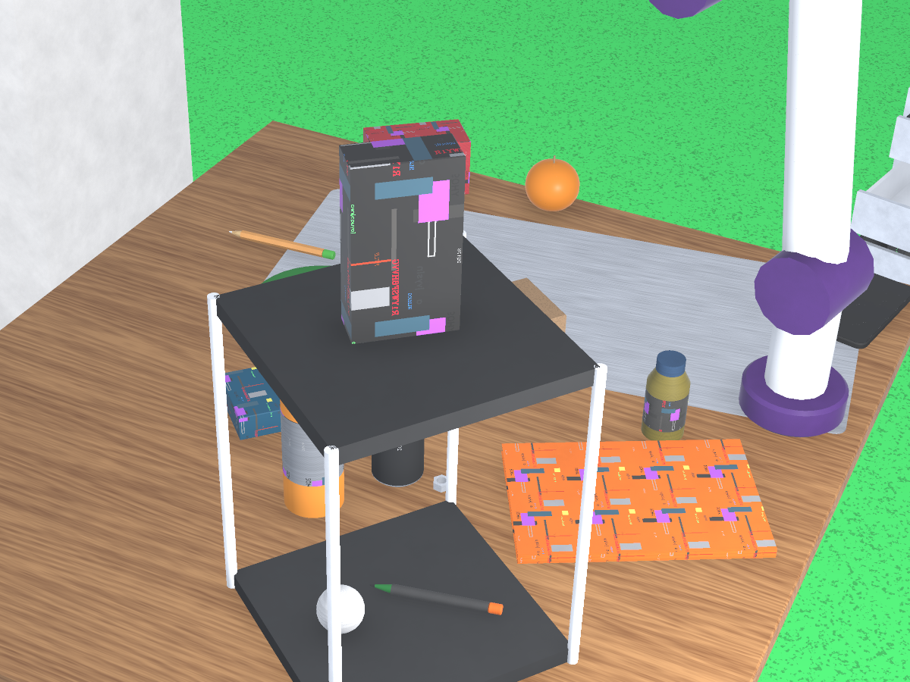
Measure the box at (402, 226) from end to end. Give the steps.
Actual size ≈ 16.2 cm
Edges: (401, 138), (404, 336)
Apparent size = sqrt((404 - 401)^2 + (336 - 138)^2) = 198 px
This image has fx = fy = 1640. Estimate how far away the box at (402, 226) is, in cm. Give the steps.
Depth = focal length * actual size / apparent size = 1640 * 16.2 / 198 = 134.2 cm
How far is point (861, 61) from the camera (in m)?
4.637
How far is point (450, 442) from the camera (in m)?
1.561
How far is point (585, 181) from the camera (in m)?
4.011
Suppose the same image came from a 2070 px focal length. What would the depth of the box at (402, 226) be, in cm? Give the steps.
Depth = focal length * actual size / apparent size = 2070 * 16.2 / 198 = 169.4 cm
